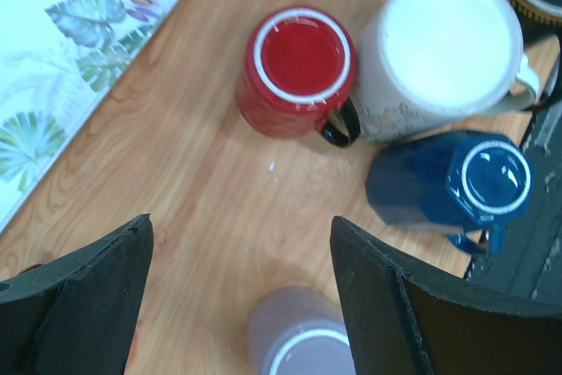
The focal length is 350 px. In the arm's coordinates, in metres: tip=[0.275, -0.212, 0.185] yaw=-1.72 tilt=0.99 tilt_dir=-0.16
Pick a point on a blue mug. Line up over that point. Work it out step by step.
Blue mug: at (448, 182)
Going straight down, the gripper lands at: (236, 220)
Offset right in the image ≈ 0.136 m
Offset up in the image ≈ 0.026 m
Image right, in the arm's axes = (cos(yaw), sin(yaw)) = (cos(-1.72), sin(-1.72)) = (-0.149, -0.989)
Image up, in the arm's axes = (-sin(yaw), cos(yaw)) = (0.989, -0.149)
Move = offset right × image right + offset up × image up = 0.136 × (-0.149, -0.989) + 0.026 × (0.989, -0.149) = (0.005, -0.138) m
New position = tip + move = (0.275, -0.212) + (0.005, -0.138) = (0.280, -0.350) m
Length of the move = √(0.005² + (-0.138)²) = 0.138 m
Lined up before moving (within 0.02 m)? 0.138 ≥ 0.02, so no
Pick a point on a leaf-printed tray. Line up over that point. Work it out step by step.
Leaf-printed tray: at (12, 52)
Going straight down, the gripper lands at: (236, 220)
Offset right in the image ≈ -0.205 m
Offset up in the image ≈ 0.148 m
Image right, in the arm's axes = (cos(yaw), sin(yaw)) = (cos(-1.72), sin(-1.72)) = (-0.149, -0.989)
Image up, in the arm's axes = (-sin(yaw), cos(yaw)) = (0.989, -0.149)
Move = offset right × image right + offset up × image up = -0.205 × (-0.149, -0.989) + 0.148 × (0.989, -0.149) = (0.177, 0.181) m
New position = tip + move = (0.275, -0.212) + (0.177, 0.181) = (0.452, -0.031) m
Length of the move = √(0.177² + 0.181²) = 0.253 m
Lined up before moving (within 0.02 m)? 0.253 ≥ 0.02, so no
